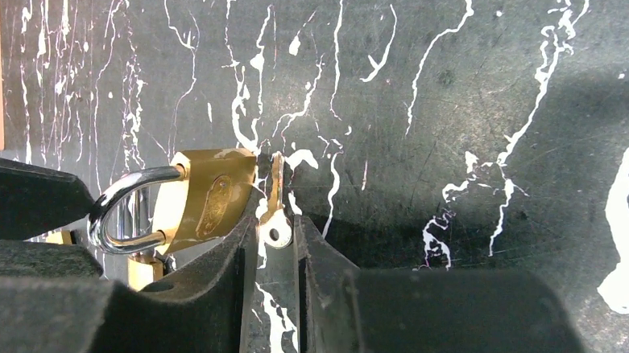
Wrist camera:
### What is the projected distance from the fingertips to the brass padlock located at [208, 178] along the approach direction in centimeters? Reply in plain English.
About 1.2cm along the axis.

